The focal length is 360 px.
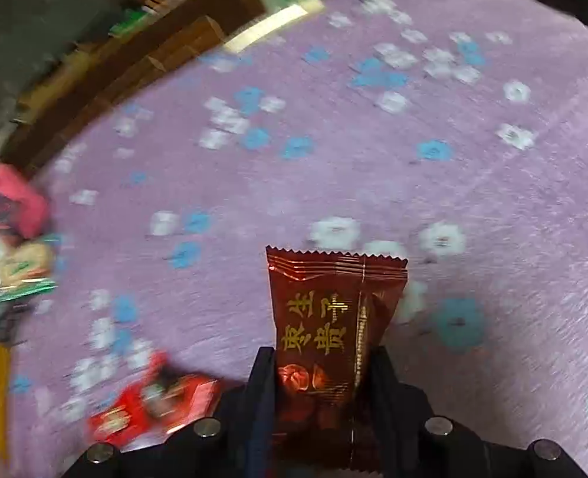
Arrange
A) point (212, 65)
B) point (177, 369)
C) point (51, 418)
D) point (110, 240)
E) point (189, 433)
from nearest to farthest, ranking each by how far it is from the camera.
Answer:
point (189, 433) < point (177, 369) < point (51, 418) < point (110, 240) < point (212, 65)

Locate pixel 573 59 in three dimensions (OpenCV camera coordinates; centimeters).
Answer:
(19.1, -13.2, 17.4)

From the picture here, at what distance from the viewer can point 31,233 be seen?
16.01 inches

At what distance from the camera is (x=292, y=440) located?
0.352ft

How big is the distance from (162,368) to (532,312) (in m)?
0.174

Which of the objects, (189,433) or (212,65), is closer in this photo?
(189,433)

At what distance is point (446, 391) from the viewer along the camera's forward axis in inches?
4.65

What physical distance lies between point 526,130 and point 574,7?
228.7 centimetres

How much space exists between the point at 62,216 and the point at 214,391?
1.200 feet

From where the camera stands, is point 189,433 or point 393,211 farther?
point 393,211

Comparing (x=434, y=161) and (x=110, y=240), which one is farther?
(x=110, y=240)

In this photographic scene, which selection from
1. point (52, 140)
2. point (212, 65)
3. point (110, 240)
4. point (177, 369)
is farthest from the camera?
point (52, 140)

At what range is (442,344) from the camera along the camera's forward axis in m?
0.130

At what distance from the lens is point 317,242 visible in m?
0.189

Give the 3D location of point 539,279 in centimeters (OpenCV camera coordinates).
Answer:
(10.0, 1.5, 12.3)

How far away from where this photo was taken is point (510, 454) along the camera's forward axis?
0.208 ft

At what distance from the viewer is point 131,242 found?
274mm

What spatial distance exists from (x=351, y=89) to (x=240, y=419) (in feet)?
0.801

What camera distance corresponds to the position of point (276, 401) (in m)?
0.108

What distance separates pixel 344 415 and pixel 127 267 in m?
0.213

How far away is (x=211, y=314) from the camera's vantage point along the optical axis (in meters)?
0.193

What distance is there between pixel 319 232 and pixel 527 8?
29.8cm

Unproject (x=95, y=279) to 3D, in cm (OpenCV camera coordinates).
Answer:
(-16.7, 3.1, 27.1)
